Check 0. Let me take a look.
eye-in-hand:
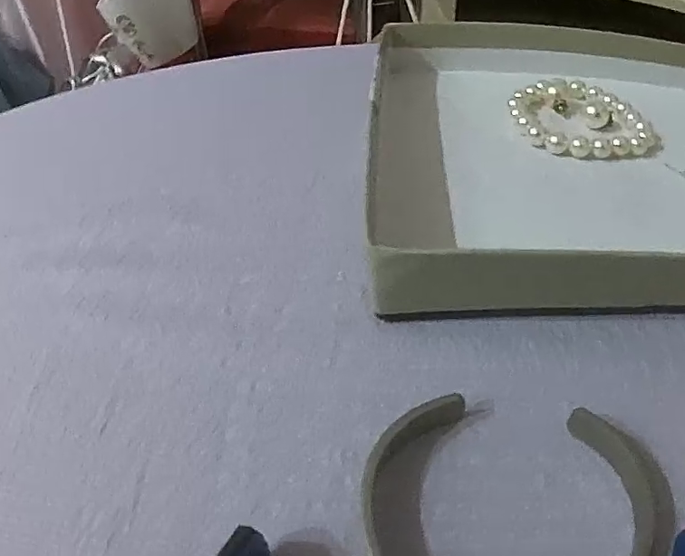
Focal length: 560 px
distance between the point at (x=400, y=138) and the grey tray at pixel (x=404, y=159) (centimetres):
1.8
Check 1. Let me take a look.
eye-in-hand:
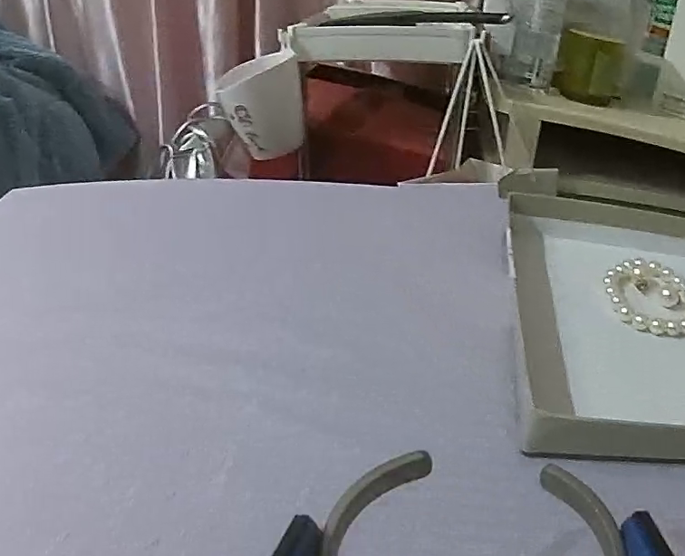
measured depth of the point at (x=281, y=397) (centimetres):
24.5
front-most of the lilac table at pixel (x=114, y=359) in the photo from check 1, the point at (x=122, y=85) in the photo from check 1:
lilac table at pixel (x=114, y=359) in the photo from check 1
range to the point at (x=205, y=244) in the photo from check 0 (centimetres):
20.2
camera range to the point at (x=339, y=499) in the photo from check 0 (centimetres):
12.5
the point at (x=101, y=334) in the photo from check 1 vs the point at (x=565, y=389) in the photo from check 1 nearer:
point at (x=565, y=389) in the photo from check 1
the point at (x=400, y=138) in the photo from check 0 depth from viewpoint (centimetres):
23.2
